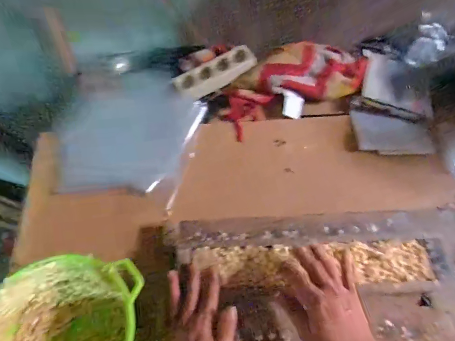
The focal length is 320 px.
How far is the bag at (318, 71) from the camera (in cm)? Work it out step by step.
Opposite edges: (263, 65), (363, 81)
Physical span: about 22.8 cm
Span in pixels = sqrt((363 - 263)^2 + (81 - 65)^2) = 101 px
Distance from the camera = focal length * physical span / span in pixels = 320 * 22.8 / 101 = 72.2 cm
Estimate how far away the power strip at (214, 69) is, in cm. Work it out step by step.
Opposite edges: (179, 92), (254, 53)
Physical span: about 18.9 cm
Span in pixels = sqrt((254 - 179)^2 + (92 - 53)^2) = 85 px
Distance from the camera = focal length * physical span / span in pixels = 320 * 18.9 / 85 = 71.2 cm
